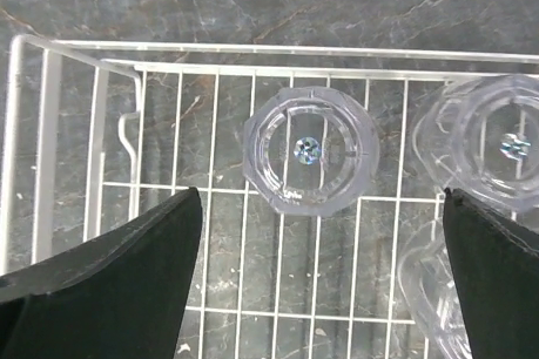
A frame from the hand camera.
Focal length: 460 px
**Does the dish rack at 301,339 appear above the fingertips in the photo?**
No.

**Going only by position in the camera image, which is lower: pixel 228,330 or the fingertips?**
In the camera image, pixel 228,330 appears lower than the fingertips.

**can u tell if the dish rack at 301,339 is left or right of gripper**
Hmm, left.

